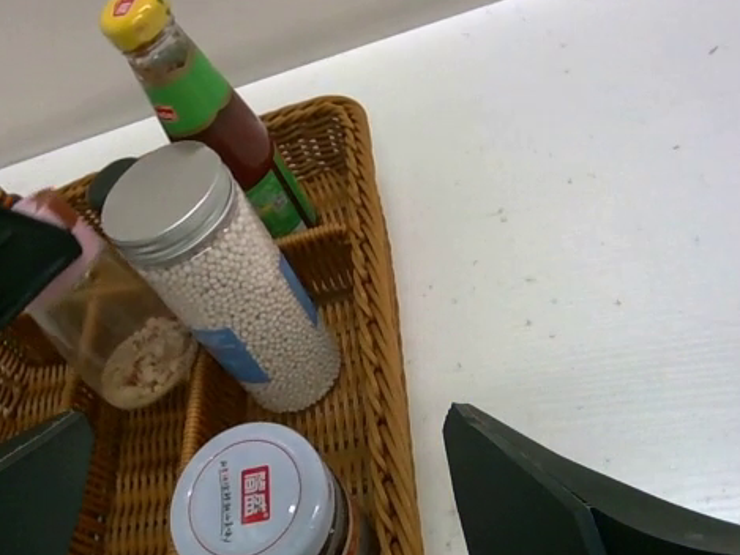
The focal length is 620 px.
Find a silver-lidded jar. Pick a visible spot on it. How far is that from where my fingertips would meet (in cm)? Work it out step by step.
Where the fingertips would meet: at (265, 421), depth ≈ 14.9 cm
Silver-lidded jar: at (229, 273), depth ≈ 26.4 cm
Ahead = object depth - fingertip depth = 26.4 - 14.9 = 11.5 cm
Right of the fingertips ≈ -1.9 cm
Down from the fingertips ≈ -4.8 cm
Distance = sqrt(ahead^2 + right^2 + down^2) = sqrt(11.5^2 + (-1.9)^2 + (-4.8)^2) = 12.6 cm
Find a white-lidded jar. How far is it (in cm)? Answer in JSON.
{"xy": [261, 517], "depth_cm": 21.5}
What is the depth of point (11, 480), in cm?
10.8
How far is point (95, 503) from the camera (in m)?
0.353
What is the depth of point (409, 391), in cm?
34.1
